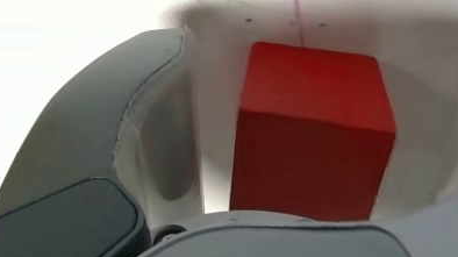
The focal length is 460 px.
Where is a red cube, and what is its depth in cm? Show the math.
Location: (315, 121)
Edges: (238, 124), (393, 144)
Span in the image = √((393 - 238)² + (144 - 124)²) = 156 px
Real span ≈ 3.9 cm
Depth = focal length × real span / span in the image = 460 × 3.9 / 156 = 11.5 cm
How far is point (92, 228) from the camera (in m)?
0.067
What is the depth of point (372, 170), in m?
0.116
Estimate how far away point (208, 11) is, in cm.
14.7
